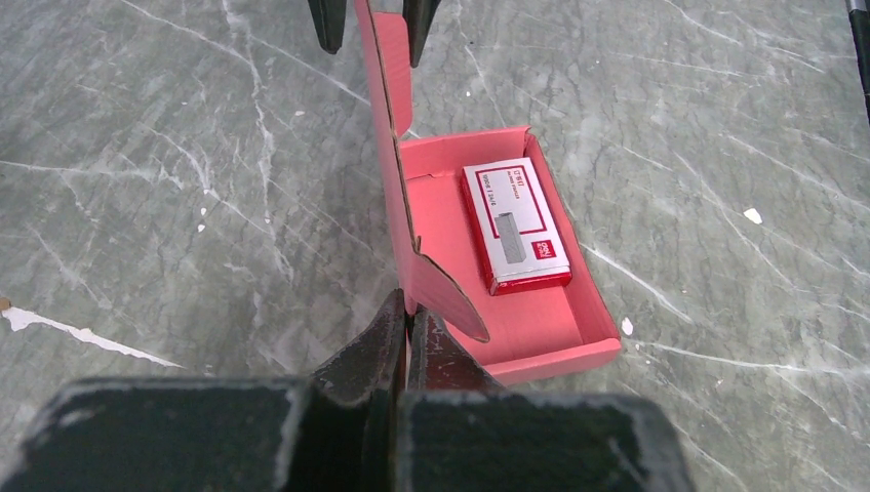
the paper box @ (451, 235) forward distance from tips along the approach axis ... 7.3 centimetres
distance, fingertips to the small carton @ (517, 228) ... 8.9 centimetres
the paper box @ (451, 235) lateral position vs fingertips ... right: 1.5 centimetres
